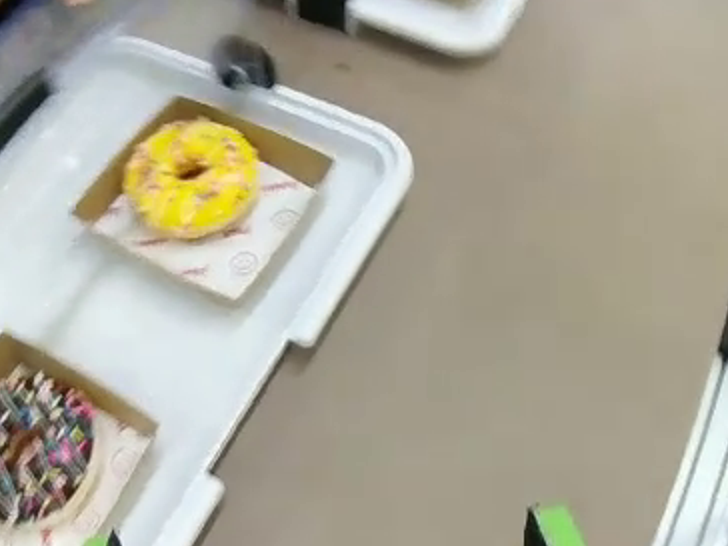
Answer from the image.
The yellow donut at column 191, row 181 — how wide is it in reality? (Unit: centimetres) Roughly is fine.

9 centimetres wide.

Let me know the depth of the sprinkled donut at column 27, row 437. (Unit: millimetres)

The depth is 405 millimetres.

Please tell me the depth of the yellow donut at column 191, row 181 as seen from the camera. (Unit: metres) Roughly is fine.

Approximately 0.49 metres.

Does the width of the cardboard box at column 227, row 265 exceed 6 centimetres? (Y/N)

Y.

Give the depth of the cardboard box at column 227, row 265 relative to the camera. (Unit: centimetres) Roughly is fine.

Around 49 centimetres.

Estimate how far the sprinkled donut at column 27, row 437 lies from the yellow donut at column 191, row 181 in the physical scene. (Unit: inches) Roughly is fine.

Just about 8 inches.

